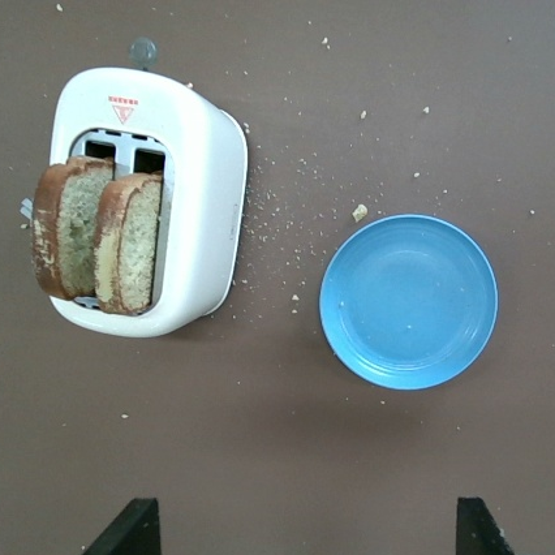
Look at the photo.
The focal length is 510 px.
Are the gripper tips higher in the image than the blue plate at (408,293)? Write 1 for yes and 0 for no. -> 0
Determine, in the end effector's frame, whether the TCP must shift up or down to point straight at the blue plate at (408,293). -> up
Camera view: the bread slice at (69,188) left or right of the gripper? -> left
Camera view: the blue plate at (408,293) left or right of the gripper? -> right
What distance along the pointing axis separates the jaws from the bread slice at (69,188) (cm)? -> about 20.5 centimetres
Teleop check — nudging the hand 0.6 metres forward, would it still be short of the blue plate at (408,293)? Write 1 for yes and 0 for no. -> 0
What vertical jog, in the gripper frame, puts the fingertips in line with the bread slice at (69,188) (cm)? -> up: 13.7 centimetres
